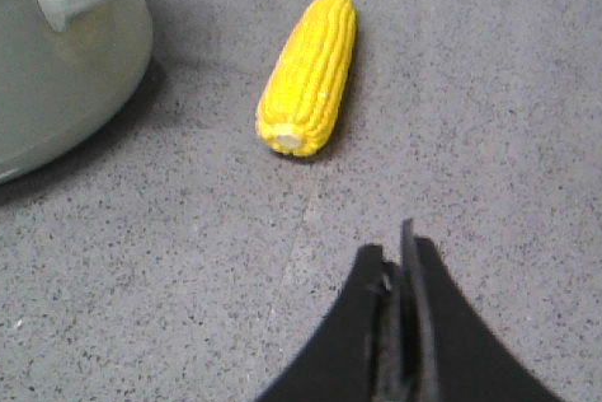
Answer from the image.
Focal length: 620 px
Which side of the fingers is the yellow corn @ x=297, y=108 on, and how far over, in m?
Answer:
left: 0.060
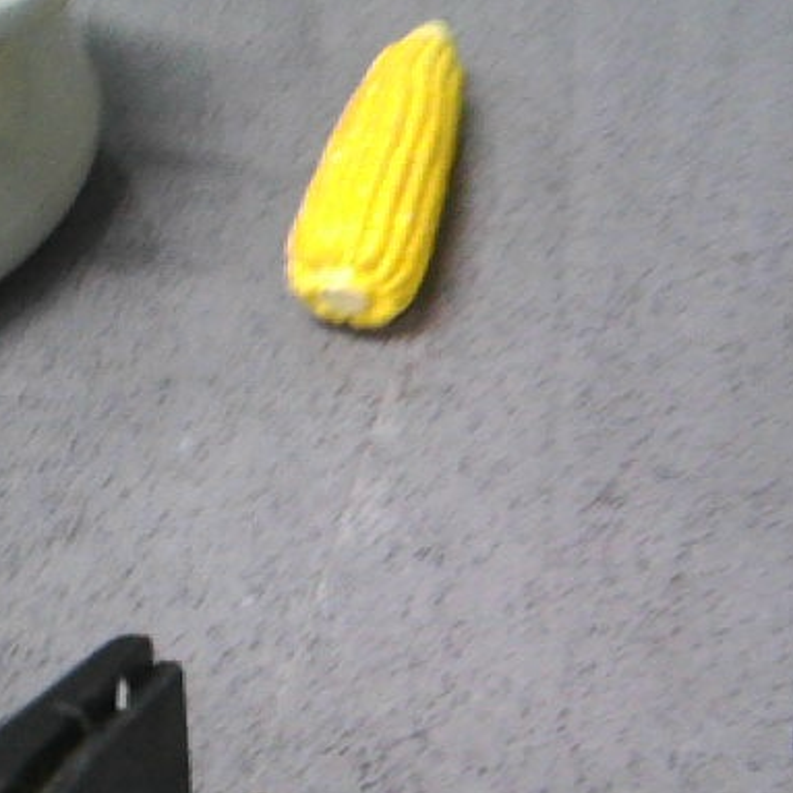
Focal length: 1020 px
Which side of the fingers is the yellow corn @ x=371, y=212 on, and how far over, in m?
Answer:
left: 0.039
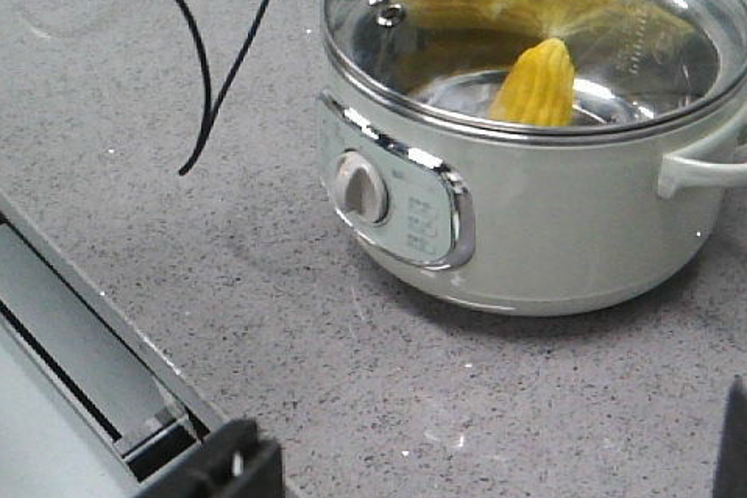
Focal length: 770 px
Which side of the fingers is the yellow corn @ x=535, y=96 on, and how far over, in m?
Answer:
right: 0.027
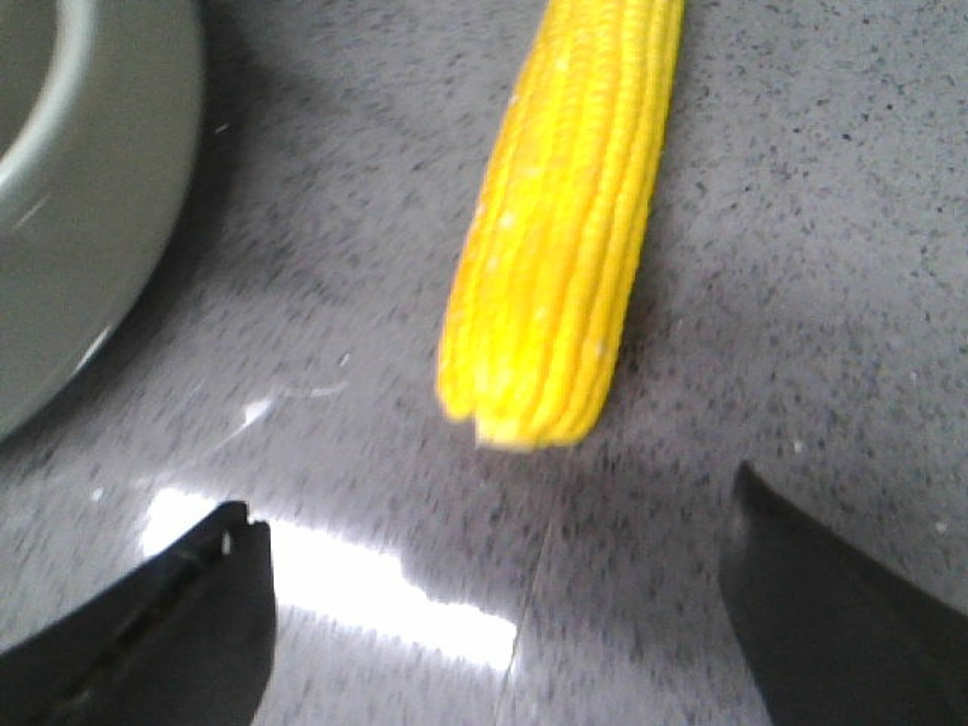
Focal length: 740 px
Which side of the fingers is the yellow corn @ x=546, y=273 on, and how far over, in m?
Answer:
right: 0.015
